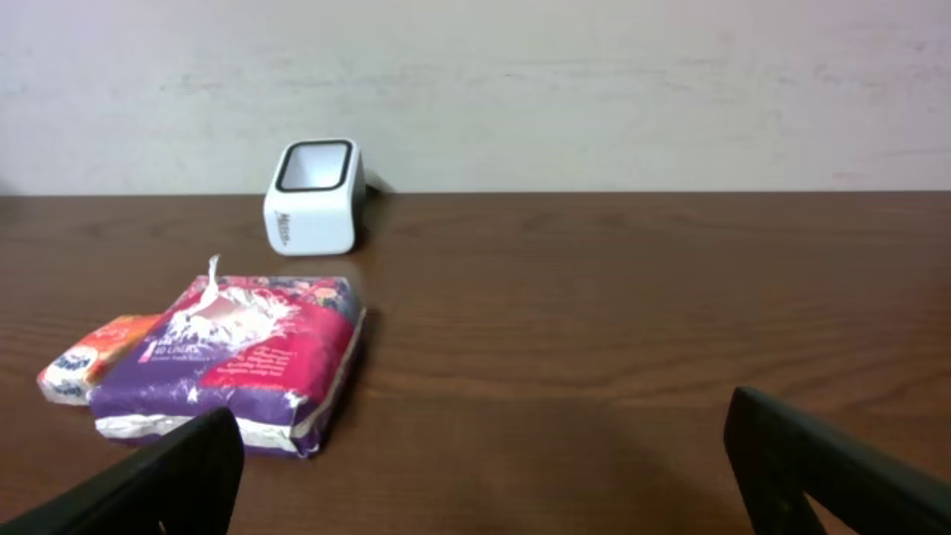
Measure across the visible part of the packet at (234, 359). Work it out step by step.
Actual size ≈ 12.6 cm
Endpoints: (140, 344), (344, 378)
Size in the image = √((344 - 140)² + (378 - 344)²) = 207 px
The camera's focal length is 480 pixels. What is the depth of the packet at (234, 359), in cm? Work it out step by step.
Depth = focal length × actual size / size in the image = 480 × 12.6 / 207 = 29.2 cm
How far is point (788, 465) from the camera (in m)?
0.08
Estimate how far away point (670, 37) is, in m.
0.50
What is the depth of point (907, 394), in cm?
30.8
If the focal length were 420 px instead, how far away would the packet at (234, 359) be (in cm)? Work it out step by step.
Depth = focal length × actual size / size in the image = 420 × 12.6 / 207 = 25.6 cm
